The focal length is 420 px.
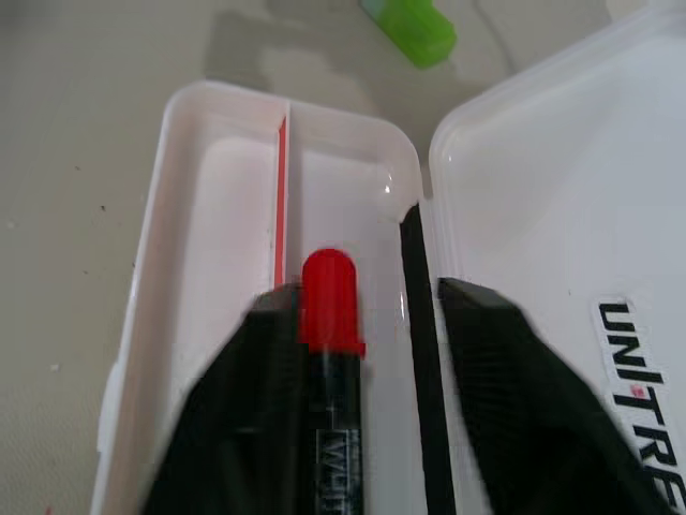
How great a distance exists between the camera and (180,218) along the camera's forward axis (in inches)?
5.44

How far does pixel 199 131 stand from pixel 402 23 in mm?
113

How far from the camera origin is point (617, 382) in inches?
3.92

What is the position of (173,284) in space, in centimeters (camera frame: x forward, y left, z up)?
(12.9, 5.0, -0.8)

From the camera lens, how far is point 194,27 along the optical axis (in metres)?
0.172

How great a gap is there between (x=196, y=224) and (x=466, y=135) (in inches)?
3.86

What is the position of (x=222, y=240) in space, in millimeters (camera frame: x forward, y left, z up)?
(140, 38, 5)

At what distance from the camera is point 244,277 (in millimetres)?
137

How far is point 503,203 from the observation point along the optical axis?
13.4cm

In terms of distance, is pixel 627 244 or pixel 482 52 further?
pixel 482 52

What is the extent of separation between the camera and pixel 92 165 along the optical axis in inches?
5.34

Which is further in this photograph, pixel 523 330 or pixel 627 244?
pixel 627 244

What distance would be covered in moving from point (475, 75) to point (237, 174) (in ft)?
0.470

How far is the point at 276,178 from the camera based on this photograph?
0.504 ft

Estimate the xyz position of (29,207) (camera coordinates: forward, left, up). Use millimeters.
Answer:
(126, 92, 15)

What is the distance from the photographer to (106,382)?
4.49 inches

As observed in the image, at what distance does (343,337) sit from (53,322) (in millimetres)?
81

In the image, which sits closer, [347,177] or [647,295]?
[647,295]

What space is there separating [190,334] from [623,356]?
115 millimetres

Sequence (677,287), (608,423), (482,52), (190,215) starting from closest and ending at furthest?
(608,423)
(677,287)
(190,215)
(482,52)

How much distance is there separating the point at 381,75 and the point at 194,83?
85 millimetres

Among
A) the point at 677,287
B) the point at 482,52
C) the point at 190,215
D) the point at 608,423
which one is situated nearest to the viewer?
the point at 608,423

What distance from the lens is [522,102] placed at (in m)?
0.138
